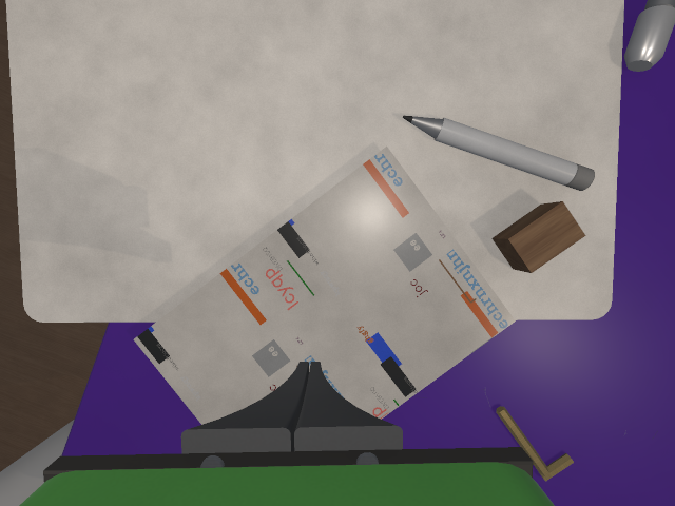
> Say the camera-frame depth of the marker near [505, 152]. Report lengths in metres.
approx. 0.241 meters
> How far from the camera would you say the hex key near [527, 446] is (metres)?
approx. 0.264 meters
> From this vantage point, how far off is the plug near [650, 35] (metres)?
approx. 0.233 meters
